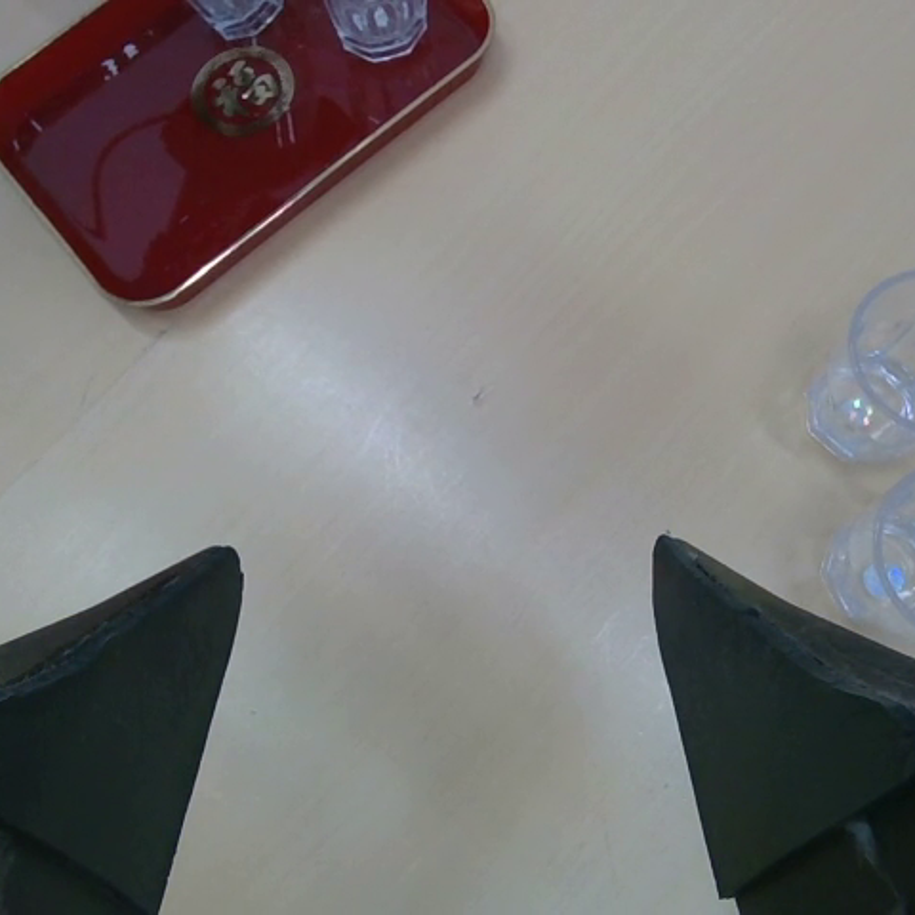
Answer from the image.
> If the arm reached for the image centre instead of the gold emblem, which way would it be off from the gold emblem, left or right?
right
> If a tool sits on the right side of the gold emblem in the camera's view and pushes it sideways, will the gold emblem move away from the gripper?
yes
